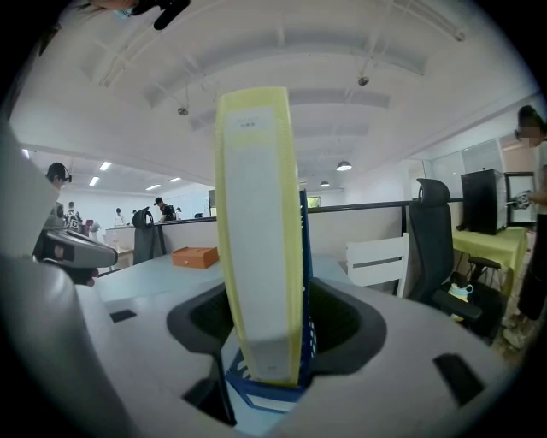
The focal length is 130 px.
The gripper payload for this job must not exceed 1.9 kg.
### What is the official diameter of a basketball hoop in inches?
18 inches

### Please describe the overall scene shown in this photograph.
The photograph shows a bright indoor workspace with white walls and ceiling, viewed through a wide-angle lens. A tall item with yellow edges stands upright in the foreground between dark gripper fingers, with a pale table behind it. Chairs, low partitions and several people are visible in the background.

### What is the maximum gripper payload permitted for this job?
The maximum permitted gripper payload is 1.9 kg.

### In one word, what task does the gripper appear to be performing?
Grasping

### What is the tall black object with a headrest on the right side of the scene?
An office chair

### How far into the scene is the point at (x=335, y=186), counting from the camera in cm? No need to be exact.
~556 centimeters.

